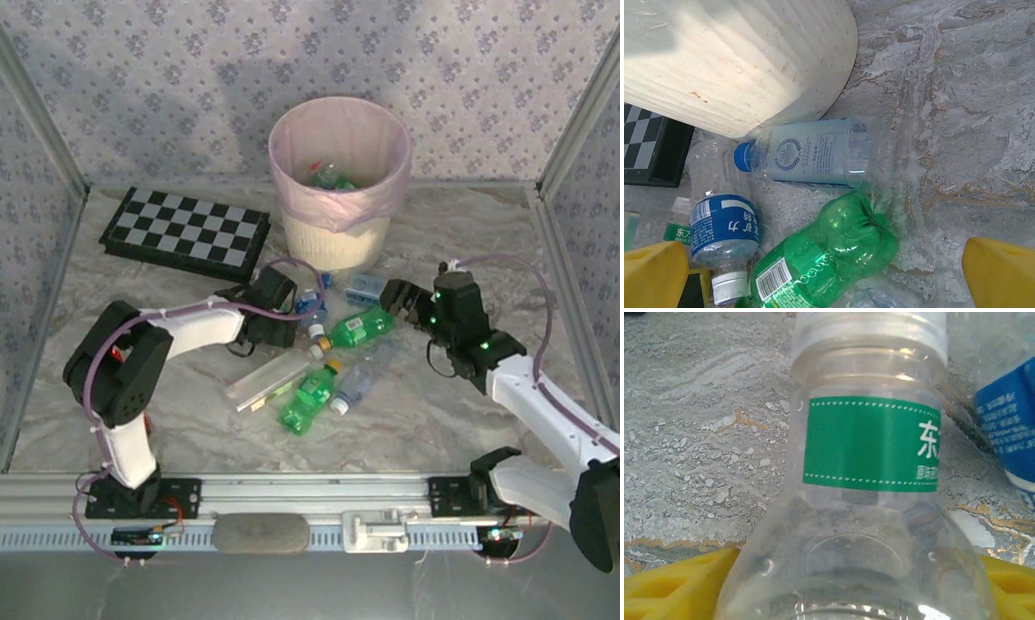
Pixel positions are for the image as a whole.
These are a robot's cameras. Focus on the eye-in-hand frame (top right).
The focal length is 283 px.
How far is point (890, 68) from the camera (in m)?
0.281
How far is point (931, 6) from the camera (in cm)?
27.9
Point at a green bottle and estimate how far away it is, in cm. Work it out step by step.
Location: (821, 262)
Endpoints: (793, 234), (837, 299)
Apparent span = sqrt((837 - 793)^2 + (299 - 234)^2) = 78 px
True span: about 5.6 cm
Depth = focal length * true span / apparent span = 283 * 5.6 / 78 = 20.3 cm
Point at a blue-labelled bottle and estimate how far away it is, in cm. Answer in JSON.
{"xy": [723, 233], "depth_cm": 25.4}
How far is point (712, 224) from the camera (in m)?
0.256
